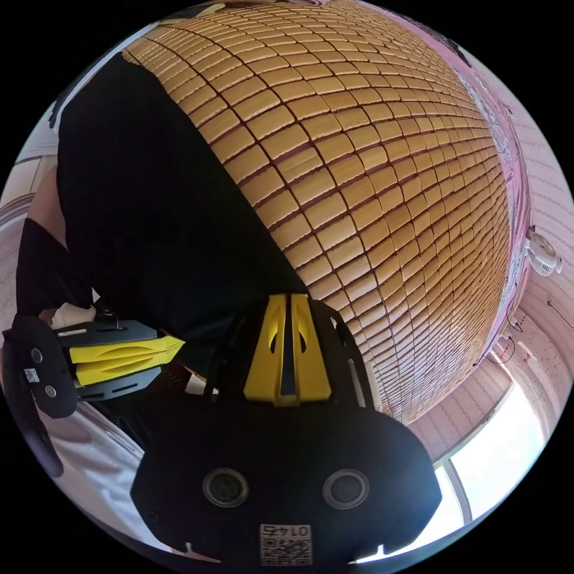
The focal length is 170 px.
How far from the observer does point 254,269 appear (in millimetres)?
146

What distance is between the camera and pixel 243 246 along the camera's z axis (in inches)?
5.39

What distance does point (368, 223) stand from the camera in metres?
0.15

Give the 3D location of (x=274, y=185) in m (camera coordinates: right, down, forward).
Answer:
(-0.012, -0.090, 0.123)

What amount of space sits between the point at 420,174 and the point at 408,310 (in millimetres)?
177

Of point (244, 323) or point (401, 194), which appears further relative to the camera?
point (401, 194)

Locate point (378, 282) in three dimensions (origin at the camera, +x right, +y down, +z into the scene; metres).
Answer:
(0.102, -0.012, 0.174)

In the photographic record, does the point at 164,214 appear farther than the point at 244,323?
Yes

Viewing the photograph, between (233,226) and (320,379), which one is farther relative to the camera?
(233,226)

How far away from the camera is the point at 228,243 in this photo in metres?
0.13

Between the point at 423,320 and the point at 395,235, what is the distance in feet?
0.50

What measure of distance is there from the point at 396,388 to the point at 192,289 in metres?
0.41

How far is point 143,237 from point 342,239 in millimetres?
190

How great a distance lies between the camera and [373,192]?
0.14 meters

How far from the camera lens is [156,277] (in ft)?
0.45

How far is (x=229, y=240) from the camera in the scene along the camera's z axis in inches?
5.24

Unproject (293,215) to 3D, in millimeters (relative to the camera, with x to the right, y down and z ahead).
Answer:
(4, -66, 135)

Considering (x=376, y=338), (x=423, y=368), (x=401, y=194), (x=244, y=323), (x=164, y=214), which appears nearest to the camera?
(x=244, y=323)

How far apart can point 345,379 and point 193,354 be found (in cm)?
18.1

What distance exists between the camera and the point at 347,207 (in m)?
0.14

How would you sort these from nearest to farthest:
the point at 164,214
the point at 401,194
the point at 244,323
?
the point at 244,323 → the point at 164,214 → the point at 401,194

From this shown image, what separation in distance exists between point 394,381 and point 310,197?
0.35m

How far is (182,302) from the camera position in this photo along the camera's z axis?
0.491ft
